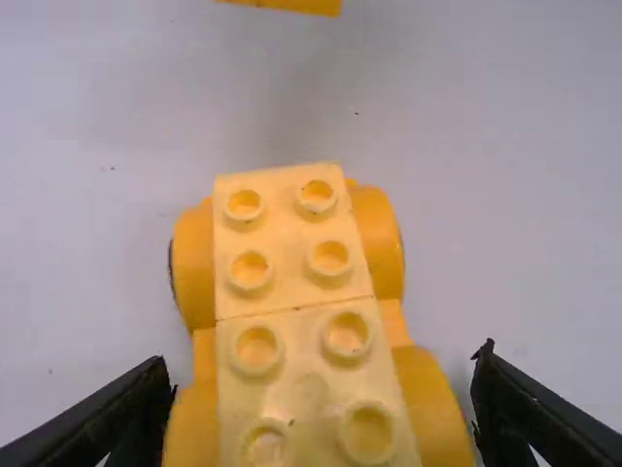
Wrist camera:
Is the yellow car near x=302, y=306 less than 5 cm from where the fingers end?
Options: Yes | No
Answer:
Yes
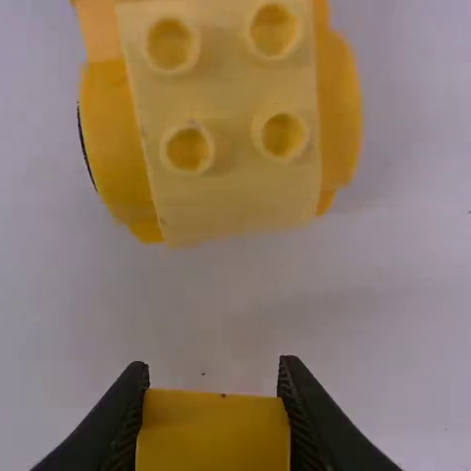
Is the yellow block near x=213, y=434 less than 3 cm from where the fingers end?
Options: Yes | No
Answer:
Yes
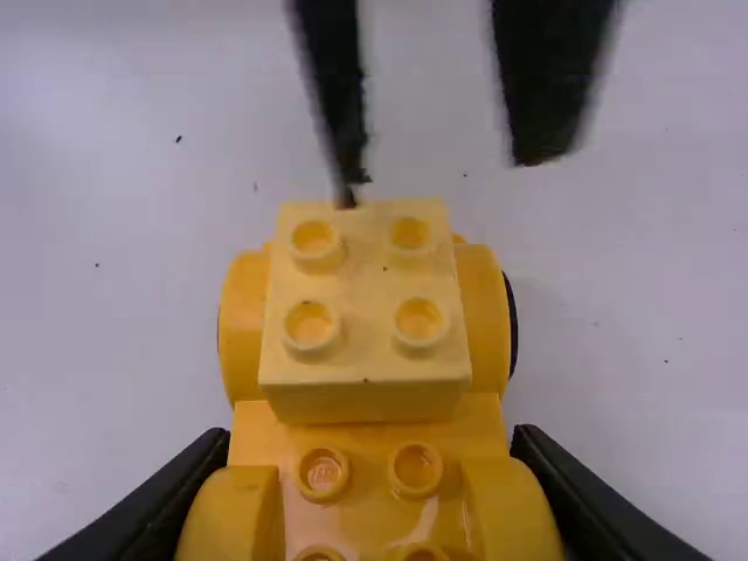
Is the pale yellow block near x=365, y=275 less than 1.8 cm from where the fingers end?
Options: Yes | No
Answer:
No
